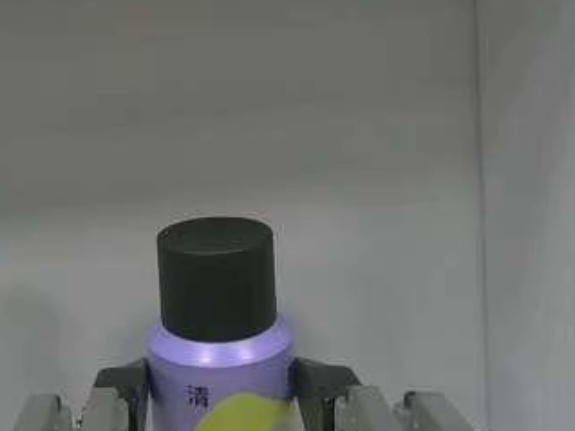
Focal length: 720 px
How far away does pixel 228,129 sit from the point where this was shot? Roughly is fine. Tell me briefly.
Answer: 26 centimetres or so.
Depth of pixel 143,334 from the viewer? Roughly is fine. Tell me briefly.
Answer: About 27 centimetres from the camera.
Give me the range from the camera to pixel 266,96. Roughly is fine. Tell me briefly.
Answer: About 26 centimetres.
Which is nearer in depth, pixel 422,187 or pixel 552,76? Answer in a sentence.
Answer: Pixel 552,76 is closer to the camera.
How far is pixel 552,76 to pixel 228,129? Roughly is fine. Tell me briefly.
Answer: About 11 centimetres, straight-line.
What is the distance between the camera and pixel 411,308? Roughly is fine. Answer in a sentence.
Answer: The depth is 28 centimetres.
